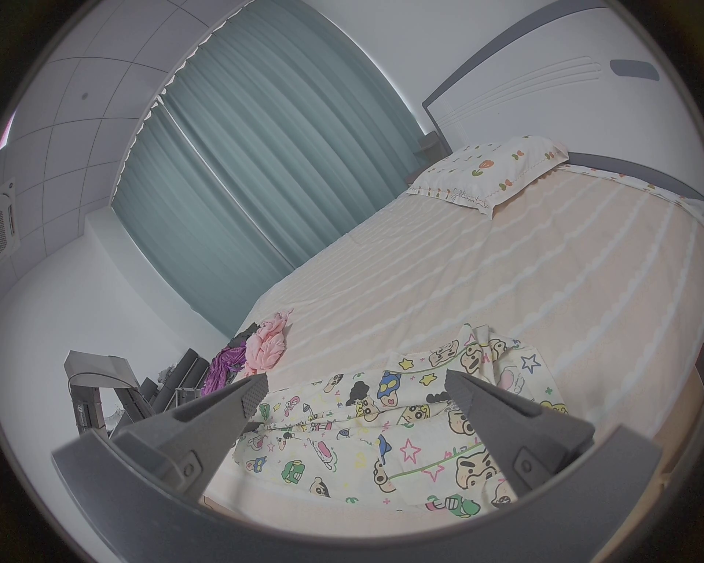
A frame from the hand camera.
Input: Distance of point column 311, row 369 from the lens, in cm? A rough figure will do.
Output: 45 centimetres.
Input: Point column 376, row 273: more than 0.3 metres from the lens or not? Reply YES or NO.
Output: YES.
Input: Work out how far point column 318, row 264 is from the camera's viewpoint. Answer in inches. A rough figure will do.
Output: 48 inches.
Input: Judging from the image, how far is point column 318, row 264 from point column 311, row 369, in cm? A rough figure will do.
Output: 85 centimetres.
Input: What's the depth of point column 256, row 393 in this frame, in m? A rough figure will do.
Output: 0.08 metres.
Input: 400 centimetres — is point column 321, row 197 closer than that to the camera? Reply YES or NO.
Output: YES.
